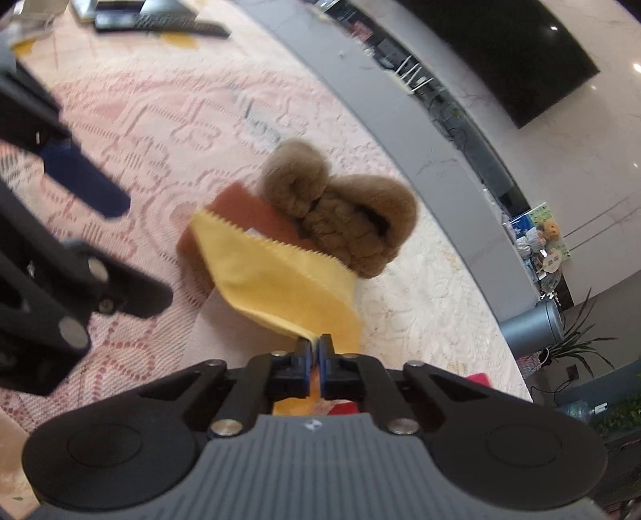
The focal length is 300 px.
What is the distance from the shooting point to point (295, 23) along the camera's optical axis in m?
1.441

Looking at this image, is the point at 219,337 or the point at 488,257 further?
the point at 488,257

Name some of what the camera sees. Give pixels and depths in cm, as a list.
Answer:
- yellow cloth (277, 276): 16.3 cm
- brown plush headband (345, 216): 20.7 cm
- rust-red sponge block (236, 208): 19.0 cm

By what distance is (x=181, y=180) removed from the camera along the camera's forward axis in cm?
21.0

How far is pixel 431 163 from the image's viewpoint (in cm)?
144.1

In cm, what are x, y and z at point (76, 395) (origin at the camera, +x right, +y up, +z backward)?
(-12.4, -6.4, -10.8)

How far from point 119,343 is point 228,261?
0.078 metres

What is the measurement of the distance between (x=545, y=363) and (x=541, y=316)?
0.477 metres

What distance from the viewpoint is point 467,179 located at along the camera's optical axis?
1.365 m

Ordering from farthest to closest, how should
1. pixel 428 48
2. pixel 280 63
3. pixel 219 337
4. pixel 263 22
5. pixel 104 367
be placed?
pixel 263 22, pixel 428 48, pixel 280 63, pixel 219 337, pixel 104 367

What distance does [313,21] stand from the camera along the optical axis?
4.526 feet

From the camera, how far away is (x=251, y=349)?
0.579ft

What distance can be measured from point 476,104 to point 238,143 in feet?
5.450

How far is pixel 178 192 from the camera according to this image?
0.669 ft

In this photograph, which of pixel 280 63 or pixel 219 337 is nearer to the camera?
pixel 219 337

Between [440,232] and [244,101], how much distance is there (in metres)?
0.353

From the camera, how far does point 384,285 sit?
303 mm

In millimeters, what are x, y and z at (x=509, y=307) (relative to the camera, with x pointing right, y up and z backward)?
(1114, -210, -1481)
